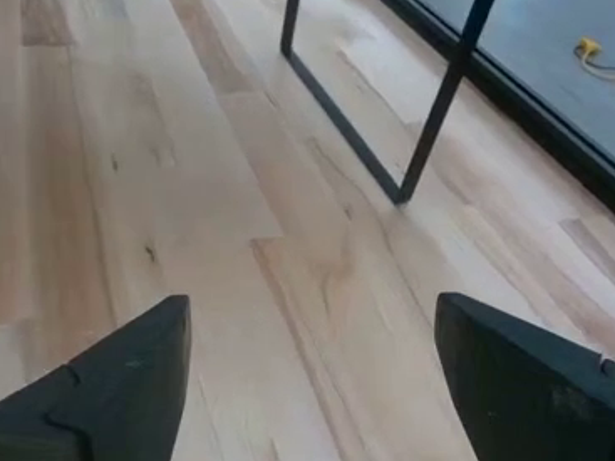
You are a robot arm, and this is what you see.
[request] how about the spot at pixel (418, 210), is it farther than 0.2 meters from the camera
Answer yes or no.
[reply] yes
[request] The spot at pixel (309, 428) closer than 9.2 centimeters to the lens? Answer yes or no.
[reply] no
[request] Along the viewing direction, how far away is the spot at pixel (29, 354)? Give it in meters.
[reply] 0.224 meters
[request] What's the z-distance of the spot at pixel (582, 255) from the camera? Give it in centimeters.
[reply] 34.0 centimeters
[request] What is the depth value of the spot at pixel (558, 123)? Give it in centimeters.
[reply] 42.3 centimeters
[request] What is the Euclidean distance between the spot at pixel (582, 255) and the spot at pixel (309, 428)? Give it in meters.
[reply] 0.209 meters
